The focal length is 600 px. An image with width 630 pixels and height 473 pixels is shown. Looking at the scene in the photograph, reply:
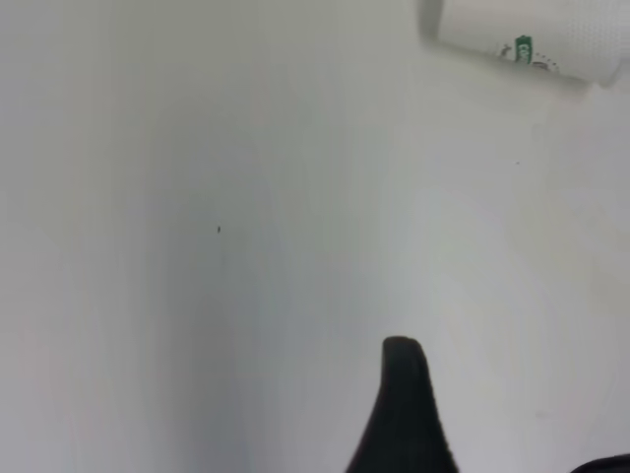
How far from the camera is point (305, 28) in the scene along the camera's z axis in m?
0.455

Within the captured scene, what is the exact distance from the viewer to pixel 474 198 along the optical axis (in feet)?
1.460

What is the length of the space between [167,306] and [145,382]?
0.057 meters

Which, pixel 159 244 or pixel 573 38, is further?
pixel 159 244

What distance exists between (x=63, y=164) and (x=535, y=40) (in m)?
0.341

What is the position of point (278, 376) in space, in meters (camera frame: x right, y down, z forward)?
(-0.032, 0.097, 0.439)

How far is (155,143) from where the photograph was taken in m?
0.450

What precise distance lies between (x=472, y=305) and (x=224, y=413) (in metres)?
0.196

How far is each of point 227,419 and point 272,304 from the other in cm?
8.9

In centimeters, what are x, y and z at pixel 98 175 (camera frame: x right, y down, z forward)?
(-16.5, -5.0, 44.9)

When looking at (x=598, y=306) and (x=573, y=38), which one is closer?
(x=573, y=38)

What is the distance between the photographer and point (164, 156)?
45.0 cm

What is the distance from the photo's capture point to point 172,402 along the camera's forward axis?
1.441 feet

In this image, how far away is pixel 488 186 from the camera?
1.462 ft

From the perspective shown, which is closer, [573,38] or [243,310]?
[573,38]

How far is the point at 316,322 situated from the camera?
1.446 ft

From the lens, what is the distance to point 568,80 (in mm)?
450

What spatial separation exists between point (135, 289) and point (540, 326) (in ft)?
0.971

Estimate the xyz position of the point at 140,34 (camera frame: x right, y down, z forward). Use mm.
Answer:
(-136, -157, 456)

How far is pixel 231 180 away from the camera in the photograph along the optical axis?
448 millimetres

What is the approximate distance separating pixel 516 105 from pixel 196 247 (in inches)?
10.19
